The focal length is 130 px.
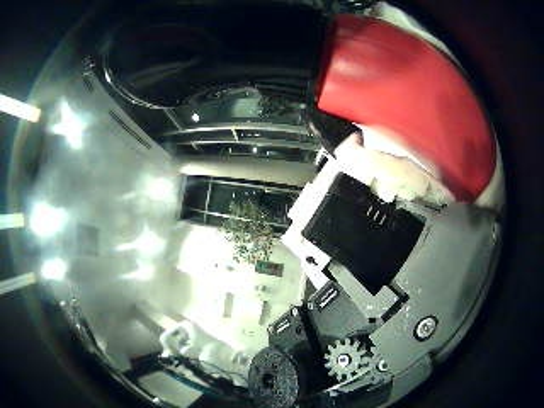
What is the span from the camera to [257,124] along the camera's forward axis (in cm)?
224.5

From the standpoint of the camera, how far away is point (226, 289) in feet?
9.777

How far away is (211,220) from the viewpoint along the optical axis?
3.760 meters

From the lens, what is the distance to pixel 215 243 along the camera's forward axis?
341.1 cm

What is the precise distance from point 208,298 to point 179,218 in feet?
8.786

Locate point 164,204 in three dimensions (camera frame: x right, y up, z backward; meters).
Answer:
(-3.200, -0.124, -3.206)

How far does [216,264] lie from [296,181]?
3.042 m

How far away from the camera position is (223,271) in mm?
3154

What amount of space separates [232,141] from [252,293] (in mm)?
3836

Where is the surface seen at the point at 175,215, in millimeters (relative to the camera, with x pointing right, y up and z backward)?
(-3111, -474, -3673)

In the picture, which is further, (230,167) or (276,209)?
(276,209)

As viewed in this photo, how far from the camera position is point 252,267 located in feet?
10.439

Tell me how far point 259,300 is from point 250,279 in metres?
0.641

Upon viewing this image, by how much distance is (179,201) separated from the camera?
3.805m

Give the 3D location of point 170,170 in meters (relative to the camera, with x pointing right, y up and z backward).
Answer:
(-3.094, 0.938, -3.349)

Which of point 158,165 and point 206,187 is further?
point 206,187

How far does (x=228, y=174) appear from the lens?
10.333ft

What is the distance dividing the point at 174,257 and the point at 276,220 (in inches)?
135.91

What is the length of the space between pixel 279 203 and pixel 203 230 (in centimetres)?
245.2

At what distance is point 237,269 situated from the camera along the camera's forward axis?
3.165 m

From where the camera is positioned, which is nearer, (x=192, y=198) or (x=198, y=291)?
(x=198, y=291)
